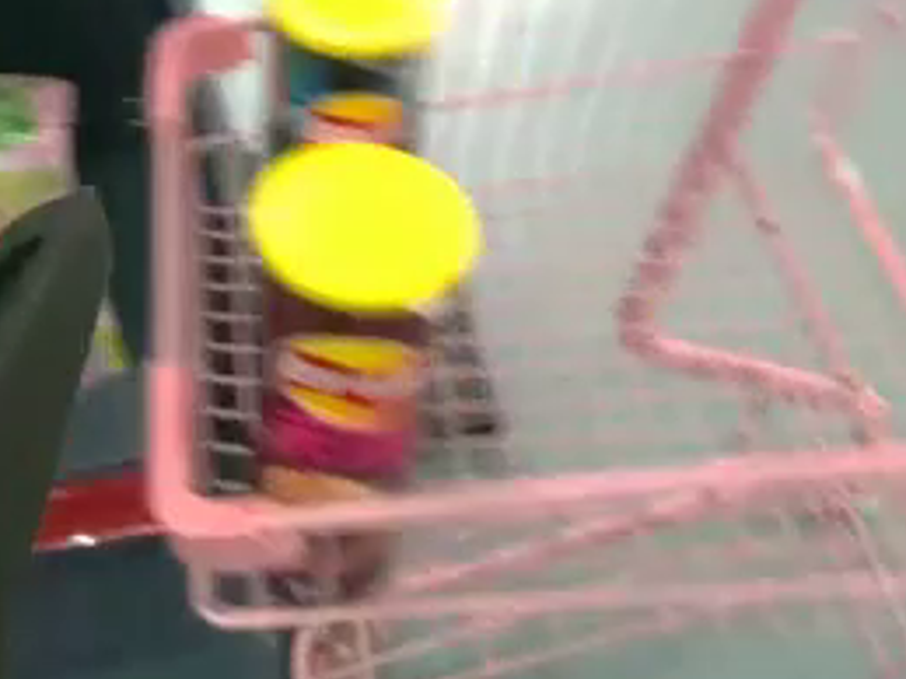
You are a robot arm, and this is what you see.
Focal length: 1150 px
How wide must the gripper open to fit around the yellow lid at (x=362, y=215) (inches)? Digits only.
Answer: 2.8
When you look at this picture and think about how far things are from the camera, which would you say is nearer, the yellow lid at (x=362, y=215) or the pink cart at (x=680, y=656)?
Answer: yellow lid
